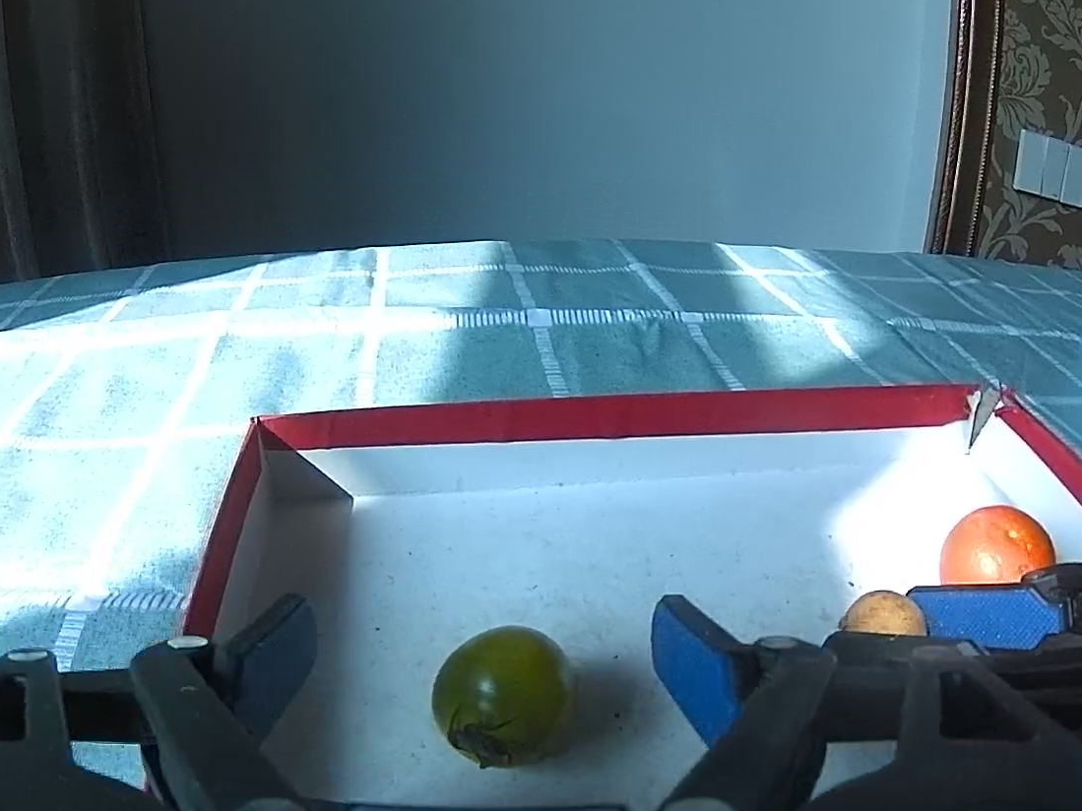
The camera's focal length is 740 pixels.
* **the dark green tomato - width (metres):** 0.034
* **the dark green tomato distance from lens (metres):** 0.158
